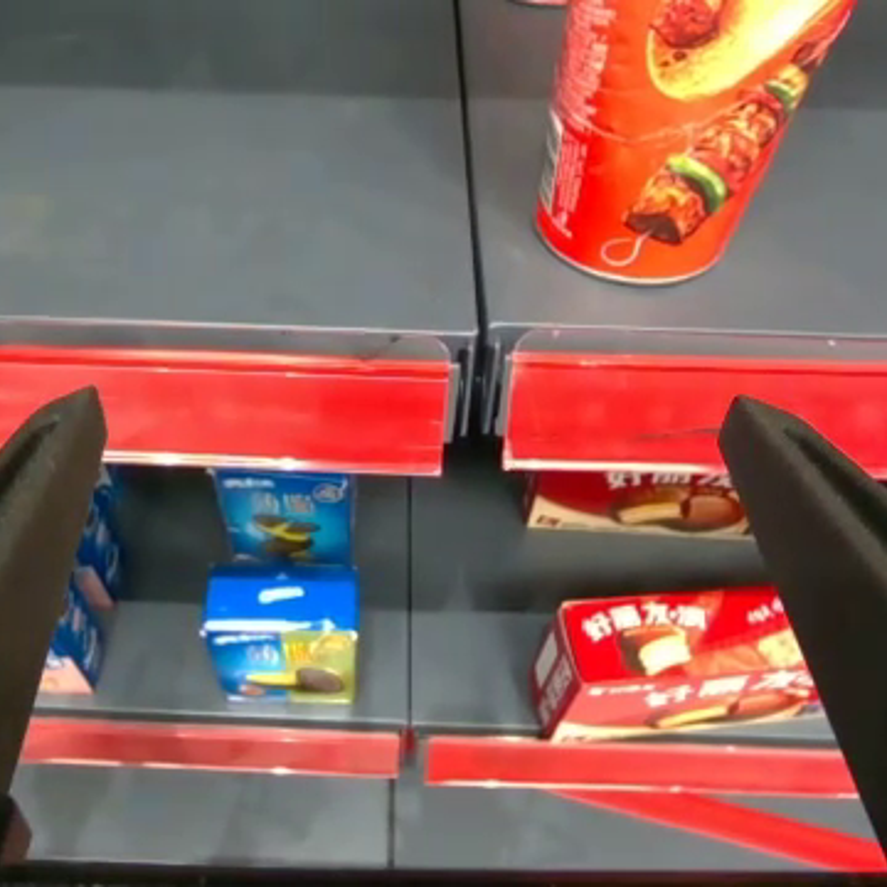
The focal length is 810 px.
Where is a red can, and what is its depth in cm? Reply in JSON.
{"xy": [686, 72], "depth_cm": 21.8}
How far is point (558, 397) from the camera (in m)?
0.265
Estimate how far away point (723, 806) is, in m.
0.833
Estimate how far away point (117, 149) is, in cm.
33.6
